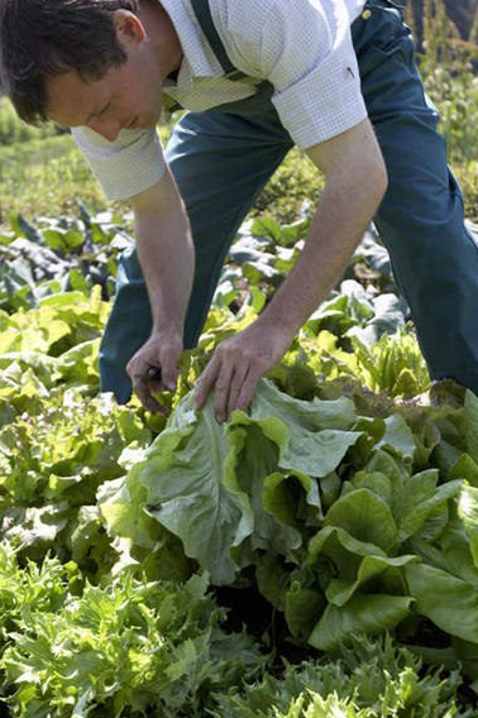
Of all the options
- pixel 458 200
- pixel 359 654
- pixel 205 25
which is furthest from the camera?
pixel 458 200

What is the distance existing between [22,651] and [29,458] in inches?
27.9

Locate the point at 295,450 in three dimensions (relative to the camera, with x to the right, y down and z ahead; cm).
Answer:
(14, 23, 224)

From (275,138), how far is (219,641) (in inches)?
70.7

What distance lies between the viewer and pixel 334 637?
2070mm

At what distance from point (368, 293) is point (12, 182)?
9905 mm

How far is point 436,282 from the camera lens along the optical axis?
2853 millimetres

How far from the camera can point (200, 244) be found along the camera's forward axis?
344 centimetres

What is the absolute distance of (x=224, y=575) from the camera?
2222 mm

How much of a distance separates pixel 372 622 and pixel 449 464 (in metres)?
0.57

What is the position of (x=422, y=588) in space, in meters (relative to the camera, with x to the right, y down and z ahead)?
(0.42, 0.52, 2.02)

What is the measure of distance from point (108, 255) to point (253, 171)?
8.54ft

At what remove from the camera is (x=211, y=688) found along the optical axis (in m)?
2.06

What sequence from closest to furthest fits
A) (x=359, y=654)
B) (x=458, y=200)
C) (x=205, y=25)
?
(x=359, y=654)
(x=205, y=25)
(x=458, y=200)

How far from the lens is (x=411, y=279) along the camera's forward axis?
9.53 ft

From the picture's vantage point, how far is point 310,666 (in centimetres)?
194

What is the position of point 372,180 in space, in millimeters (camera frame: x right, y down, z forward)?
(328, -439, 2220)

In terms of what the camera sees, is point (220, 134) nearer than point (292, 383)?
No

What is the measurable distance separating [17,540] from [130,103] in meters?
1.30

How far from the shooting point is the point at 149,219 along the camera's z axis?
3.09 metres

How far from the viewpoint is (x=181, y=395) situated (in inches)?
103

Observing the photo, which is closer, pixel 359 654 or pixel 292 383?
pixel 359 654

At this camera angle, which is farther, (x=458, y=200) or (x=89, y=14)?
(x=458, y=200)
